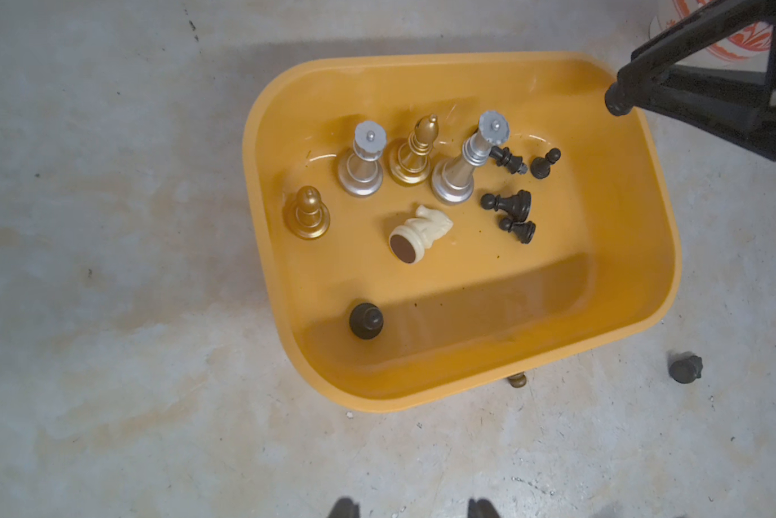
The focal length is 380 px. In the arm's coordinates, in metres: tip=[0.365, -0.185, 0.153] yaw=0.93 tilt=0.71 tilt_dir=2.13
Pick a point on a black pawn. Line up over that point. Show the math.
Black pawn: at (515, 205)
Spot straight below the gripper: (332, 427)
Error right in the picture ~ 0.120 m
Error up in the picture ~ 0.135 m
Picture right, in the arm's axes = (cos(yaw), sin(yaw)) = (cos(0.93), sin(0.93)) = (0.598, 0.802)
Picture up, in the arm's axes = (-sin(yaw), cos(yaw)) = (-0.802, 0.598)
Move = error right * picture right + error up * picture up = 0.120 * (0.598, 0.802) + 0.135 * (-0.802, 0.598) = (-0.037, 0.177) m
Target = tip + move = (0.365, -0.185) + (-0.037, 0.177) = (0.328, -0.008) m
Length of the move = sqrt((-0.037)**2 + 0.177**2) = 0.181 m
Lined up to begin with (within 0.02 m)? 0.181 >= 0.02, so no
